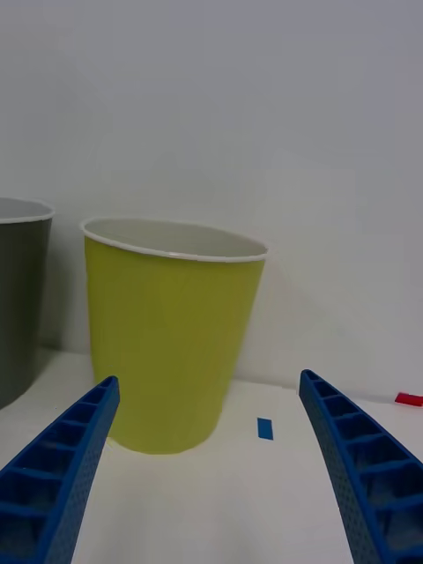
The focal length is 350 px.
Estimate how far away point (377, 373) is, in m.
0.53
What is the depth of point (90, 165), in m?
0.46
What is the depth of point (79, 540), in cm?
28.0
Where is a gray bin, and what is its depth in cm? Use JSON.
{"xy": [24, 232], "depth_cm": 34.5}
